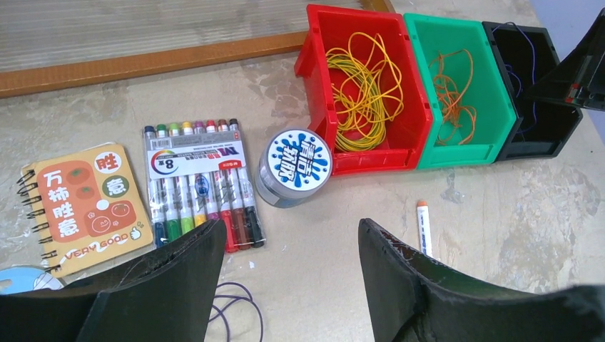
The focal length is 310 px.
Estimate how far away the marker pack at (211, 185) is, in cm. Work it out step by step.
Real size ≈ 9.6 cm
Opposite edges: (147, 194), (249, 181)
Size in pixels = √((249 - 147)² + (194 - 181)²) = 103 px
Distance = focal length · real size / size in pixels = 310 · 9.6 / 103 = 28.9 cm
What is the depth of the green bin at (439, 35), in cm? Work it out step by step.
Real size ≈ 18.4 cm
Opposite edges: (455, 19), (468, 164)
Size in pixels = √((468 - 455)² + (164 - 19)²) = 146 px
Distance = focal length · real size / size in pixels = 310 · 18.4 / 146 = 39.1 cm
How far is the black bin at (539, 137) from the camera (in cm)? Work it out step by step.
Real size ≈ 18.4 cm
Opposite edges: (528, 26), (541, 157)
Size in pixels = √((541 - 528)² + (157 - 26)²) = 132 px
Distance = focal length · real size / size in pixels = 310 · 18.4 / 132 = 43.2 cm
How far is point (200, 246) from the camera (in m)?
0.111
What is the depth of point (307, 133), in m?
0.288
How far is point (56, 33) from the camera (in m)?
0.318
